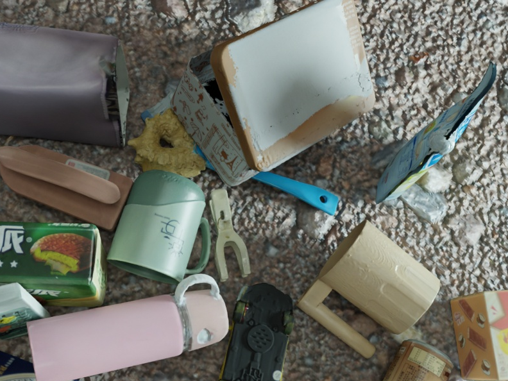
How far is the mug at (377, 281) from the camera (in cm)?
65.0
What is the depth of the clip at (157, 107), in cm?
69.9
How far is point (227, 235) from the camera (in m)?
0.655
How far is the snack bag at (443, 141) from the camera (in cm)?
62.7
